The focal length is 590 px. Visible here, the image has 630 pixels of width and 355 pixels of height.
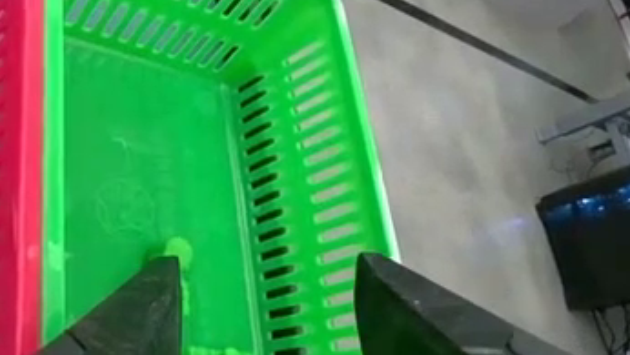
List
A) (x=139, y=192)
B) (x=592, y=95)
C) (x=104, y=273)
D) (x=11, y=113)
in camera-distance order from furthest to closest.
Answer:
(x=592, y=95)
(x=139, y=192)
(x=104, y=273)
(x=11, y=113)

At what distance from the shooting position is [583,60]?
149.63 inches

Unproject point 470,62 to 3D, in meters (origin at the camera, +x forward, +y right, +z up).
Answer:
(2.672, 0.636, 0.482)

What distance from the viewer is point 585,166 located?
312.6cm

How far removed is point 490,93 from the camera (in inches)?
106.03

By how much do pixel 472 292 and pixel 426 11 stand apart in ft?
3.95

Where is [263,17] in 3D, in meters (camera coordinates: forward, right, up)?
(0.220, -0.020, 0.059)

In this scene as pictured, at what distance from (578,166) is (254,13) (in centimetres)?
309.8

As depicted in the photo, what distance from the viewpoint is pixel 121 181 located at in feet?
0.62

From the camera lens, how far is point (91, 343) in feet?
0.22

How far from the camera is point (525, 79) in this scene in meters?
3.05

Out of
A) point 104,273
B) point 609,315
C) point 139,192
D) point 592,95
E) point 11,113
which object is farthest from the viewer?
point 592,95

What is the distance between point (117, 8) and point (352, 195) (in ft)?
0.33

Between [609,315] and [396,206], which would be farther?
[609,315]

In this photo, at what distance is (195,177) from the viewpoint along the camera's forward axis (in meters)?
0.21

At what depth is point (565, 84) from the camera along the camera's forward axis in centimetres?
342.0

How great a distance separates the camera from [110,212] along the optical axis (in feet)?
0.60

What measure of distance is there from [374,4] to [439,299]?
2.28 meters

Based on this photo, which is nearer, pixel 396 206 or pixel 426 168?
pixel 396 206

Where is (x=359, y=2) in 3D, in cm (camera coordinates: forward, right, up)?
(219.0, 14.7, 62.2)

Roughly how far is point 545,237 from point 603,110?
0.73m

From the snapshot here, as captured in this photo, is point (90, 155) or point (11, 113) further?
point (90, 155)

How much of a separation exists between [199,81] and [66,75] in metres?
0.06
